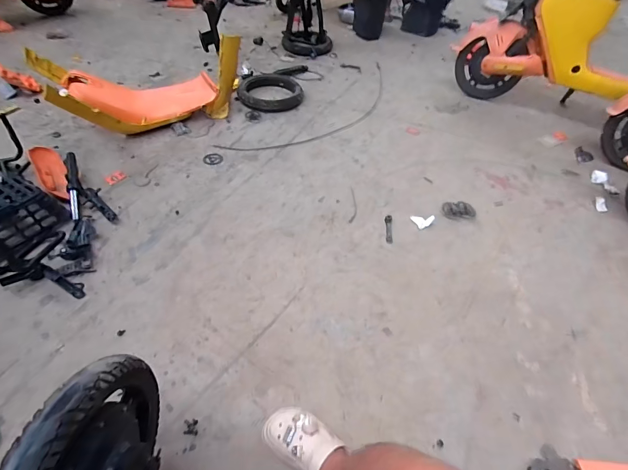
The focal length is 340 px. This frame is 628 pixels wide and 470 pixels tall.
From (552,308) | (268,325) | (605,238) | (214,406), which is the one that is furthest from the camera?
(605,238)

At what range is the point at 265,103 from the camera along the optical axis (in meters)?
1.791

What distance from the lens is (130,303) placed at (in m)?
1.002

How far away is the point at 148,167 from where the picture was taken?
1452 mm

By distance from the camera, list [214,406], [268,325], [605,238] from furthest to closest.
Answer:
[605,238] → [268,325] → [214,406]

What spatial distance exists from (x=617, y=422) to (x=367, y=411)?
66.1cm

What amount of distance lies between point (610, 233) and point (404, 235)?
826 millimetres

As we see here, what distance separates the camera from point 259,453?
31.23 inches

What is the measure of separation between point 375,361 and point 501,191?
39.42 inches

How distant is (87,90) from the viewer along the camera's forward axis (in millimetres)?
1427

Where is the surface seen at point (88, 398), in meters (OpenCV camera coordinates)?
(-0.309, 0.225, 0.465)

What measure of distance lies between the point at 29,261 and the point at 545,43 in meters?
2.403

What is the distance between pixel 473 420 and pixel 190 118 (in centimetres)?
169.9

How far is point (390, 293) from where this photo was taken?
1.095m

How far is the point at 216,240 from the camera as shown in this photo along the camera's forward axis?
3.882 feet

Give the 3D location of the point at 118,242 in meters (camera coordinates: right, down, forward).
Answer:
(-0.664, 0.024, 1.149)

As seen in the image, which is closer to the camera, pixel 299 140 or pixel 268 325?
pixel 268 325

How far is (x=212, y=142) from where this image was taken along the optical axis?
160.1 centimetres

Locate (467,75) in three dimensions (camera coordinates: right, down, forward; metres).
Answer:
(0.906, -0.943, 2.000)

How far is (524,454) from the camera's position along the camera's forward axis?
2.647 feet

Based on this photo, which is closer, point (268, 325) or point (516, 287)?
point (268, 325)

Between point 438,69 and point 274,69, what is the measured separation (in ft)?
3.596
